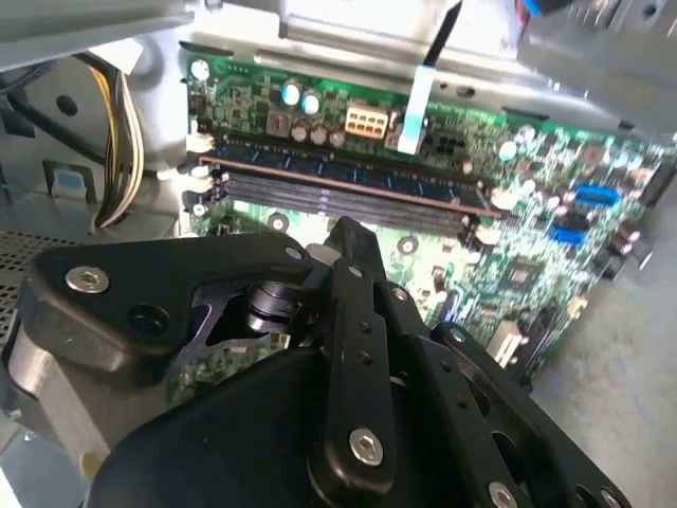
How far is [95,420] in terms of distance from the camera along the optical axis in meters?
0.061

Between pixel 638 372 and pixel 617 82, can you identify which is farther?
pixel 638 372

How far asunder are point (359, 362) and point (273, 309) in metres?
0.036

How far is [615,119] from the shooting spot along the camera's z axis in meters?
0.209

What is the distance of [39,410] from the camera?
7.1 cm

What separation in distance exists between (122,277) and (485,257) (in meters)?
0.211

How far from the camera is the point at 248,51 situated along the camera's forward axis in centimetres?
19.5

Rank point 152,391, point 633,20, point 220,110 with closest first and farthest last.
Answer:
1. point 152,391
2. point 633,20
3. point 220,110

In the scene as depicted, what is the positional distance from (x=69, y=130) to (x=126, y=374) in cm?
20.7

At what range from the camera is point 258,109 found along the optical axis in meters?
0.201

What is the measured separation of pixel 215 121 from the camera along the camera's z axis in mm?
205

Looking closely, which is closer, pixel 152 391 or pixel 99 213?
pixel 152 391

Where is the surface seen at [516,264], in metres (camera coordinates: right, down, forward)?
(0.106, 0.006, 0.246)

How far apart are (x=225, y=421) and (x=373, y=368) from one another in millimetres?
29

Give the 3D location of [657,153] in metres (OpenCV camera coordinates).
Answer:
(0.161, -0.050, 0.209)

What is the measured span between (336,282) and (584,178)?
0.174 meters

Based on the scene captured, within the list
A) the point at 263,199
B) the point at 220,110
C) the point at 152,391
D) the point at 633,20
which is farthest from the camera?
the point at 263,199

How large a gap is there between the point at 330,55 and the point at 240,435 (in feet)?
0.595

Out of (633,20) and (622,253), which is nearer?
(633,20)

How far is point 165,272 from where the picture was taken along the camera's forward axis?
3.19 inches

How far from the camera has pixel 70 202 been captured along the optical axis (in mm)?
237

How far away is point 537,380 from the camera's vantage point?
302 millimetres

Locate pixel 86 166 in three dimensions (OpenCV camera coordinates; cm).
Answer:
(-14.0, -4.8, 23.0)
